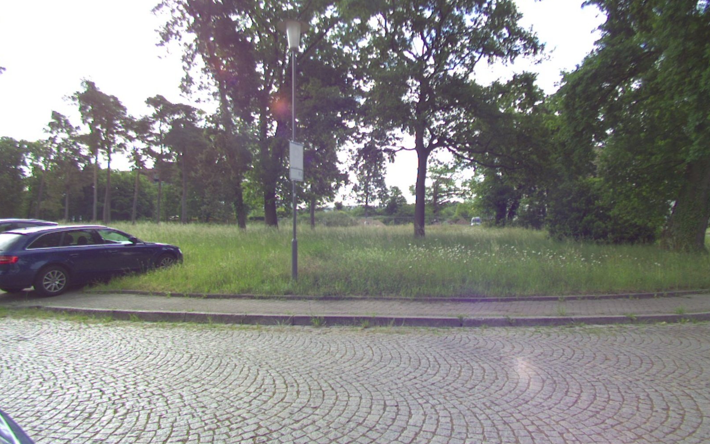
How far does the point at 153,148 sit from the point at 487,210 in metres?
49.5

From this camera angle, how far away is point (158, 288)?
9.13 meters

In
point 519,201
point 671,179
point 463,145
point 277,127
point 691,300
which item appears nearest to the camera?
point 691,300

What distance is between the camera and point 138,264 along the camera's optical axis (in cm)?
1069

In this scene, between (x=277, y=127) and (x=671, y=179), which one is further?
(x=277, y=127)

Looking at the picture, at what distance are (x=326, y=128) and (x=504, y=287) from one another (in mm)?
16878

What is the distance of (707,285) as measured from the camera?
9.10m

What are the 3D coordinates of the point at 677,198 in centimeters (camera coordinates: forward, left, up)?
(1613, -1184, 83)

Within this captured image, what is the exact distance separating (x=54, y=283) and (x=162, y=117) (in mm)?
61635

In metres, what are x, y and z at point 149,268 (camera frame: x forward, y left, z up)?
(11.31, 5.19, -1.14)

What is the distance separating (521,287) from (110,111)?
63815mm

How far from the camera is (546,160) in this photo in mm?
24323

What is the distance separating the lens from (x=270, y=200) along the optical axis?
39.8 metres

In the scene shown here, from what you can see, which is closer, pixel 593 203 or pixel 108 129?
pixel 593 203

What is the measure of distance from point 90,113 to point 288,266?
70.2 metres

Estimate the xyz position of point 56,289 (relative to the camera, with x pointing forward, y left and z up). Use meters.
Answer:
(9.48, 6.29, -1.38)

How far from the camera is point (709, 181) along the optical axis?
1483 cm

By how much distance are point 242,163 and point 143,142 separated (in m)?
44.9

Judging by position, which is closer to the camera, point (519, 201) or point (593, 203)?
point (593, 203)

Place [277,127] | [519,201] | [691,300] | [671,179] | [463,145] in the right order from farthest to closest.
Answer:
[519,201] → [277,127] → [463,145] → [671,179] → [691,300]

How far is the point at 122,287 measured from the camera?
9463 mm

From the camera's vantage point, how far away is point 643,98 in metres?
16.3

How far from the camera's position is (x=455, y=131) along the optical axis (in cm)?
2478
